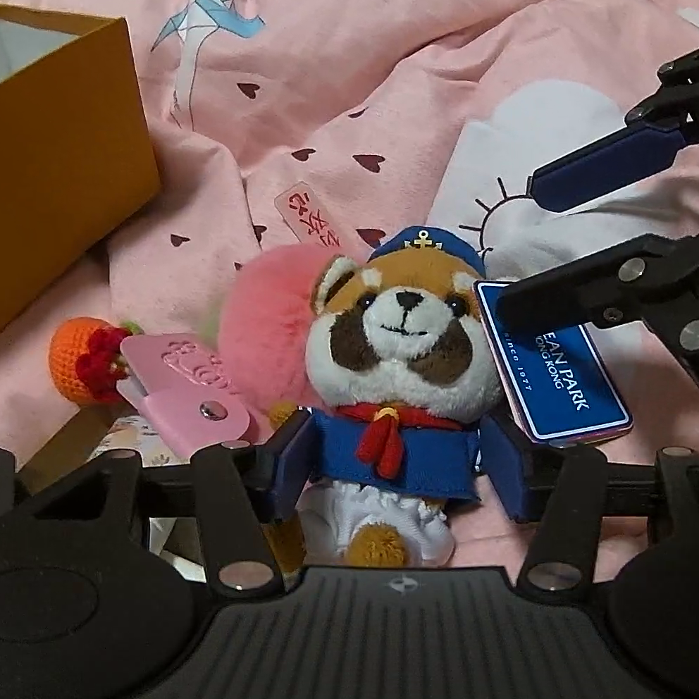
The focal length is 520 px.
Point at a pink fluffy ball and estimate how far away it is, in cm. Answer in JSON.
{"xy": [267, 313], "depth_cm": 17.8}
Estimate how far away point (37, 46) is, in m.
0.260
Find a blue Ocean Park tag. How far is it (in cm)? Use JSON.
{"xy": [562, 377], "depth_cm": 13.5}
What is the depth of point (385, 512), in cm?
12.1
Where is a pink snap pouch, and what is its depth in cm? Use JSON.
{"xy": [188, 390], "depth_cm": 16.9}
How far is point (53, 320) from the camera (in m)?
0.229
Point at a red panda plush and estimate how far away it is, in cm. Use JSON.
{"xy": [399, 349], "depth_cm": 13.6}
